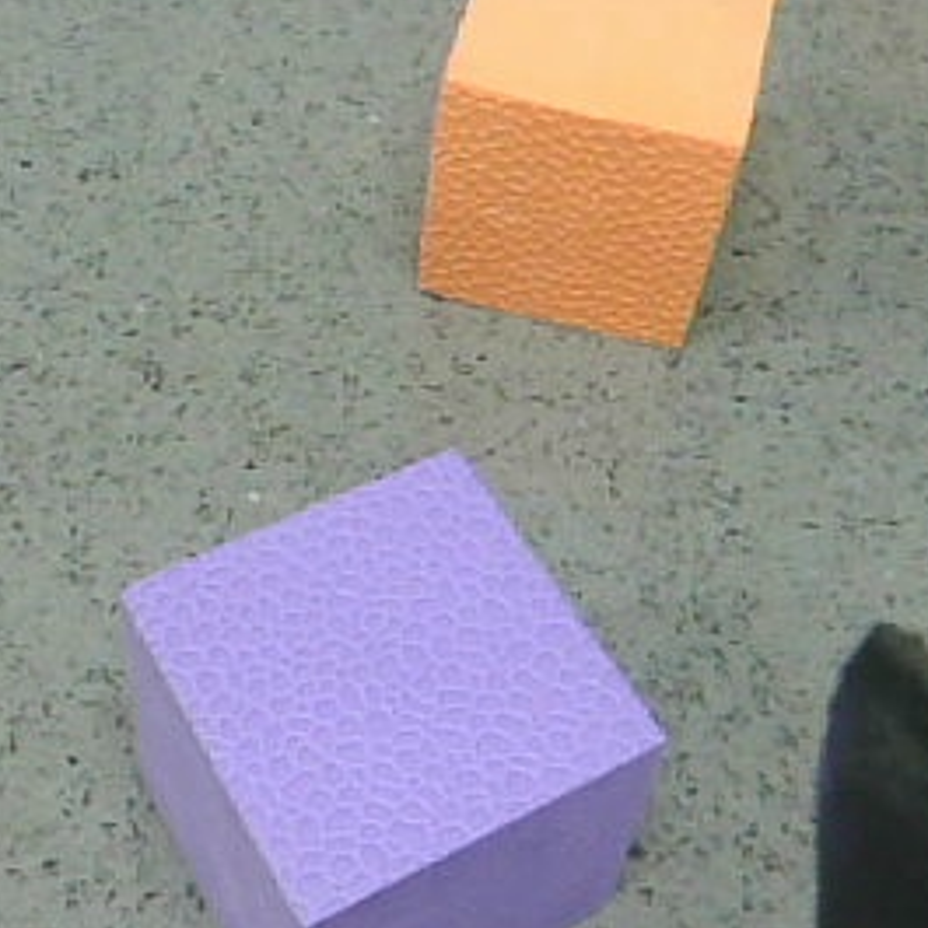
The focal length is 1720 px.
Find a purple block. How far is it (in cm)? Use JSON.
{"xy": [400, 754], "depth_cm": 24.2}
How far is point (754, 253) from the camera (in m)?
0.389
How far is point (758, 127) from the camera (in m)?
0.416
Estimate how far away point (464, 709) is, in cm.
24.8
